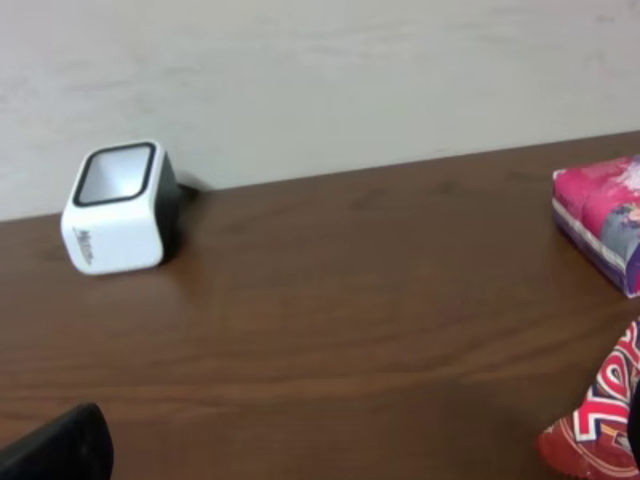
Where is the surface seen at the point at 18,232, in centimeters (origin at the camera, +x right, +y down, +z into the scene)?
(-34.5, -0.8, 61.8)

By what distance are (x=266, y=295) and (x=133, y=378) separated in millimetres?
117

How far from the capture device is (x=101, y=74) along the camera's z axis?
1.835ft

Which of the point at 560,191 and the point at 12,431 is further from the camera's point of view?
the point at 560,191

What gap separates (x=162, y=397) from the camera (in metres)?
0.348

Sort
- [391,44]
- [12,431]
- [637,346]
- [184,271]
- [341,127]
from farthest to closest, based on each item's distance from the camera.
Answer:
[341,127], [391,44], [184,271], [12,431], [637,346]

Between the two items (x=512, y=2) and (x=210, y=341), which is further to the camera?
(x=512, y=2)

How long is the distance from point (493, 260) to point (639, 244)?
0.112 metres

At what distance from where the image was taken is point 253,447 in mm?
300

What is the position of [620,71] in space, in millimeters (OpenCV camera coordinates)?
(319, -180, 531)

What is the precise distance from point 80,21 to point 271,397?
430 millimetres

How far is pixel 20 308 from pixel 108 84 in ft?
0.805

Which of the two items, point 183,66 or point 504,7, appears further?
point 183,66

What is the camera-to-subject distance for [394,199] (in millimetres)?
533

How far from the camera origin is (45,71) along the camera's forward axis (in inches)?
22.08

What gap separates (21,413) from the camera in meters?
0.359

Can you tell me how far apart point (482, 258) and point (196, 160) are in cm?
34.8

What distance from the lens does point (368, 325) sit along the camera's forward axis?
37.2 cm

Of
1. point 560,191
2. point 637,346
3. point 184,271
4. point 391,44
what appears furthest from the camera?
point 391,44

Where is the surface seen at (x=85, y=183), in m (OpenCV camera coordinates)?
(-0.218, -0.053, 0.501)

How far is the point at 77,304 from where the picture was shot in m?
0.464

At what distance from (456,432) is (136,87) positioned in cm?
47.4

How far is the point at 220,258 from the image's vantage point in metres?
0.490
